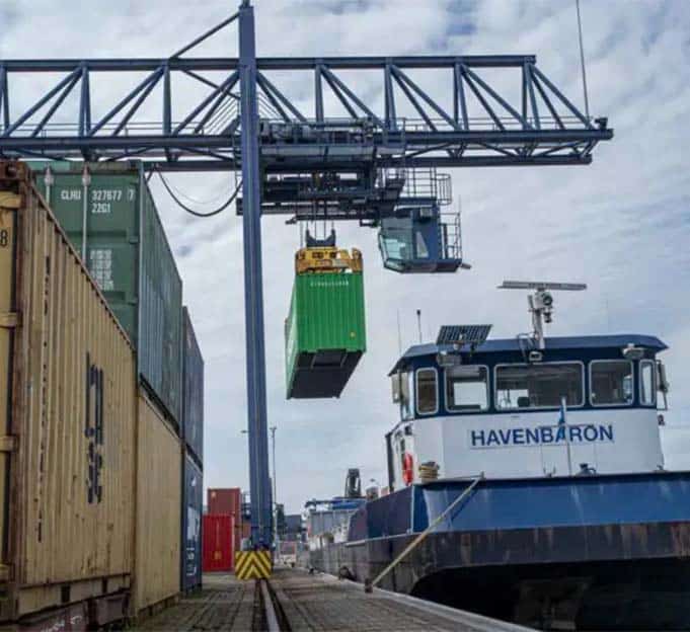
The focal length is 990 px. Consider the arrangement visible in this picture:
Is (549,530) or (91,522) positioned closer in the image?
(91,522)

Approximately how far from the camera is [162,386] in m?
14.2

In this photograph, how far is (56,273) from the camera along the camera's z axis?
693 centimetres

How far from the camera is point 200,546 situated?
69.8 feet

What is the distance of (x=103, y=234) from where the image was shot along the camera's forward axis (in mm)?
11945

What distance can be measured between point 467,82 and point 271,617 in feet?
46.4

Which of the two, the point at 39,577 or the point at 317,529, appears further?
the point at 317,529

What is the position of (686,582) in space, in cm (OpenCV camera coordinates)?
(408, 319, 1189)

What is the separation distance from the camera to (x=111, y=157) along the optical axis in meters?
20.8

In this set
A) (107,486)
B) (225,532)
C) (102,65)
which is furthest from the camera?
(225,532)

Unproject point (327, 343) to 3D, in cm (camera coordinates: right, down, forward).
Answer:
(-37, 59, 2116)

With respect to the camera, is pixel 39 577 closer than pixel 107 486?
Yes

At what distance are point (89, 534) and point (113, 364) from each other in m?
2.02

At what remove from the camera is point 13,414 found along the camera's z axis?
5930 millimetres

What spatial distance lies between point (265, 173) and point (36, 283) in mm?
15495

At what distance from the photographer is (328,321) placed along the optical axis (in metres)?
21.3

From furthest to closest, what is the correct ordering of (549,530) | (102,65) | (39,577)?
(102,65), (549,530), (39,577)

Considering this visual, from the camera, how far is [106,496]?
900cm

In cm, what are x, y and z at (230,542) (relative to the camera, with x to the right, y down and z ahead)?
(-474, 938, 4122)

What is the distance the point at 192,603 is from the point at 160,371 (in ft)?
12.7

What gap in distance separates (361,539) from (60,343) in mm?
11684

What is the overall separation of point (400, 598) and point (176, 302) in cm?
724

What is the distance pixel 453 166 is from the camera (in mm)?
21766
